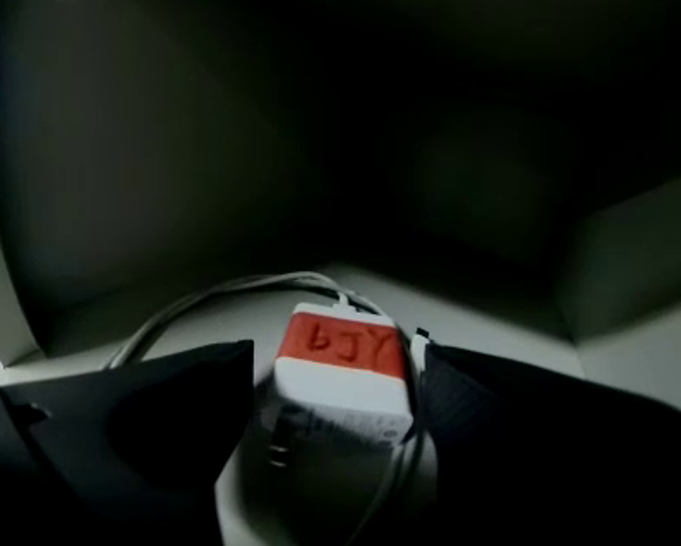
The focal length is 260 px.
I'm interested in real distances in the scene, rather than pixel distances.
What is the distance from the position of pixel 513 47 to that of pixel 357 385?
25.6 cm

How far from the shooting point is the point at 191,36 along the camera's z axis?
102 mm

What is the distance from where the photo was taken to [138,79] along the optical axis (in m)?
0.093

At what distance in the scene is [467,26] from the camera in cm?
12.6

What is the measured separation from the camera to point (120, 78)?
0.085m

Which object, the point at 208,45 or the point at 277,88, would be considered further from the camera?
the point at 277,88

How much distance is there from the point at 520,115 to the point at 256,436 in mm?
384

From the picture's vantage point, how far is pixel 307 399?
0.083 m

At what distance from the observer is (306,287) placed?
0.195 metres

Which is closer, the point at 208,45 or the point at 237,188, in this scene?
the point at 208,45

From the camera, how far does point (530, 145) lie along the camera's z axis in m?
0.250

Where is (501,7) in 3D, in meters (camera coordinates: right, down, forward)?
(0.102, -0.155, 0.091)

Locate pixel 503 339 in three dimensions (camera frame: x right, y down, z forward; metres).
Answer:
(0.117, 0.052, 0.174)

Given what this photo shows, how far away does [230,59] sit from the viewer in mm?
131

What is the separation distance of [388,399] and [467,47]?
0.865 feet

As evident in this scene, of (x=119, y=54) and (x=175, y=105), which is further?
(x=175, y=105)

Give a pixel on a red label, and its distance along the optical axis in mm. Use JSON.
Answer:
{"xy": [342, 357], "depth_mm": 100}

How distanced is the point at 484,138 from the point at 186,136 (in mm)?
329
